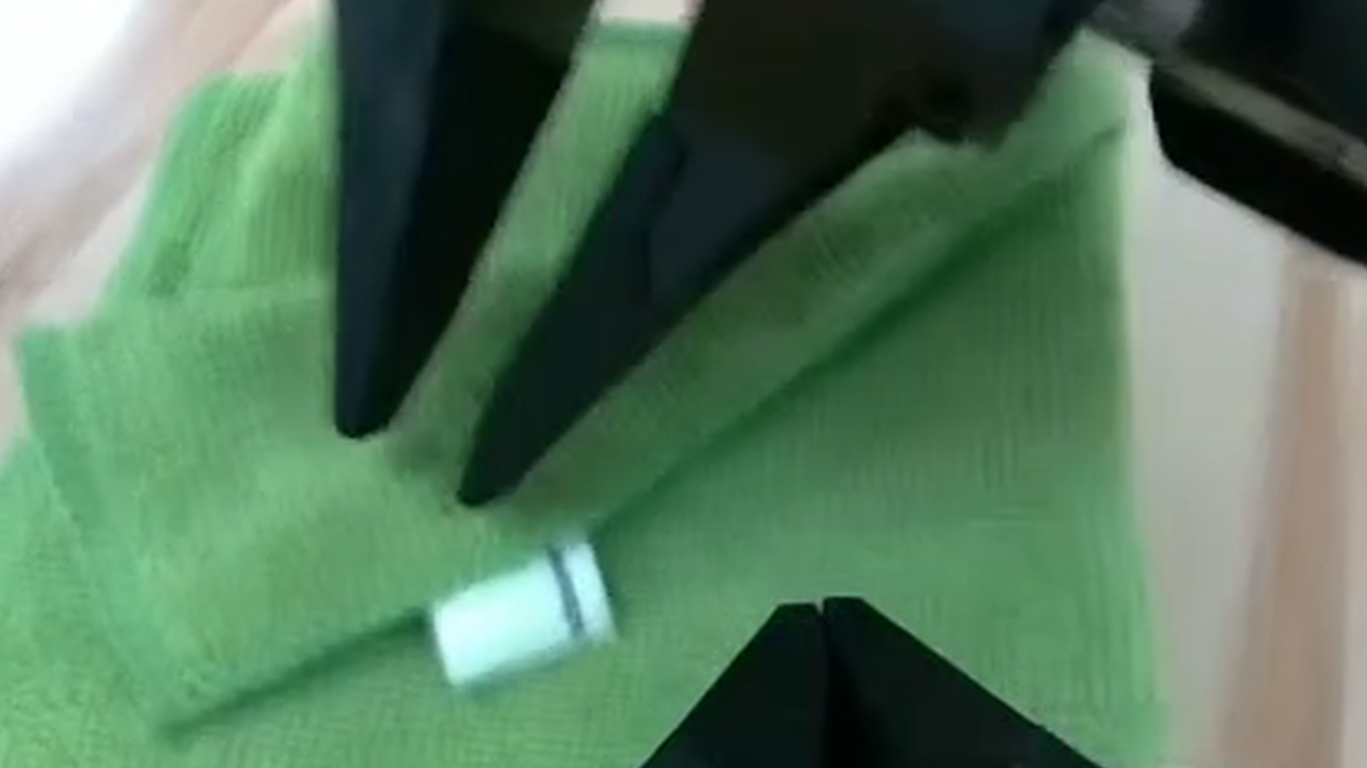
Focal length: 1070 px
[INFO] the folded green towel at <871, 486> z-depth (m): 0.151
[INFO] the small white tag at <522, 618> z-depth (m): 0.140
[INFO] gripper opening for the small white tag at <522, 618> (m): 0.013
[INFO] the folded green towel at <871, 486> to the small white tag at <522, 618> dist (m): 0.052
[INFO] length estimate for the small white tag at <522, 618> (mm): 23
